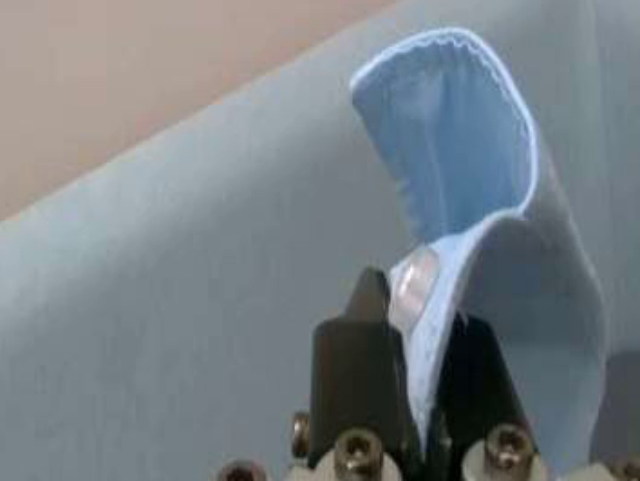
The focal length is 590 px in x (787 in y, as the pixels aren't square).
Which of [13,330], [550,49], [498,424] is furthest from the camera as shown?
[550,49]

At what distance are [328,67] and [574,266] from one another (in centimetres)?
40.1

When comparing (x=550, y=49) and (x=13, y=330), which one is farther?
(x=550, y=49)

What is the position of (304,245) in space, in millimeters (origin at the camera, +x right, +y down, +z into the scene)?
(-13, 4, 487)

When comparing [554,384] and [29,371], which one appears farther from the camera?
[29,371]

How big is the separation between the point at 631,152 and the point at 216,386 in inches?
18.93

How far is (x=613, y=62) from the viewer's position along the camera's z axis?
62.8 centimetres

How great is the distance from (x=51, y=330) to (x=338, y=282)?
0.758ft

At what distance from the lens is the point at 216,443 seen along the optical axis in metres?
0.466

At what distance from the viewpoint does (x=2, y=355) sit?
1.247 ft

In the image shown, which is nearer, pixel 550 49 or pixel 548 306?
pixel 548 306

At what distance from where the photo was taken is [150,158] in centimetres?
46.5

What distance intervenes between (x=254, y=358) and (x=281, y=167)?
117mm

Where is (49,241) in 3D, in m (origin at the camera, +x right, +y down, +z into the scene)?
(-0.187, 0.001, 0.411)

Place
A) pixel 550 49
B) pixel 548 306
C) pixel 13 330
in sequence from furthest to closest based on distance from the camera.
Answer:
pixel 550 49 → pixel 13 330 → pixel 548 306

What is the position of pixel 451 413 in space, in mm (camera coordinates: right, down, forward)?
(24, 24, 105)

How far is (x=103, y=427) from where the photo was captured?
415 mm

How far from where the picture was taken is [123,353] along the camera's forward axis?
416mm

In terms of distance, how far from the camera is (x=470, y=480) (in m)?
0.093

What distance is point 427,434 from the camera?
10.4cm

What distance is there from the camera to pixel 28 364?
0.385 meters

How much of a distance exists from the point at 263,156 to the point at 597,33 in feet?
1.277

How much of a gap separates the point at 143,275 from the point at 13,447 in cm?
11.9
